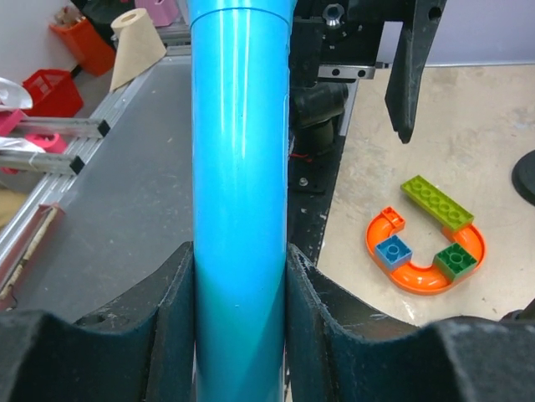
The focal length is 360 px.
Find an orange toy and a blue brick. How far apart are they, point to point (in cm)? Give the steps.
Orange toy: at (424, 280), depth ≈ 43.2 cm
Blue brick: at (394, 253), depth ≈ 43.6 cm
Difference across the image ≈ 4.7 cm
Depth difference = 43.6 - 43.2 = 0.4 cm
Total distance = √(difference across the image² + depth difference²) = √(4.7² + 0.4²) = 4.7 cm
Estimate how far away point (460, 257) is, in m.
0.412
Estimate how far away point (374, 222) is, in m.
0.496
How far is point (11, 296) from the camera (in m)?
0.559
